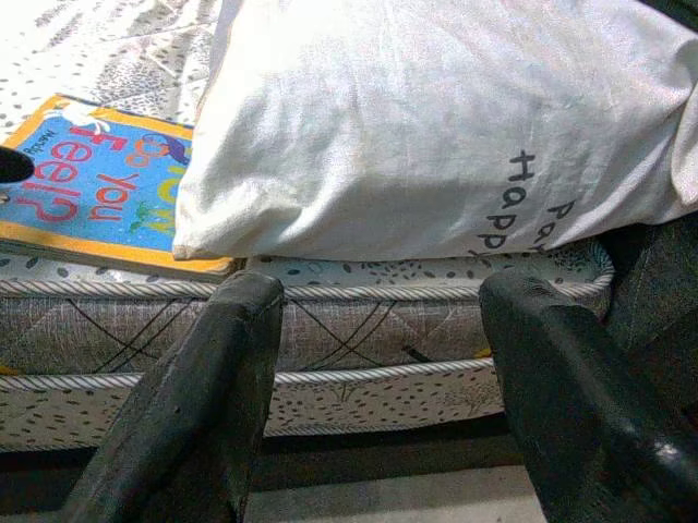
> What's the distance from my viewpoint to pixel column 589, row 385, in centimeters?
Roughly 6.1 centimeters from the viewpoint.
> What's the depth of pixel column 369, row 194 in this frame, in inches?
Roughly 10.2 inches.
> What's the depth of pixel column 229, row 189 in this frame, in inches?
9.9 inches, roughly.
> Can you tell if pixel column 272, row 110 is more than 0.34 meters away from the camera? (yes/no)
No.
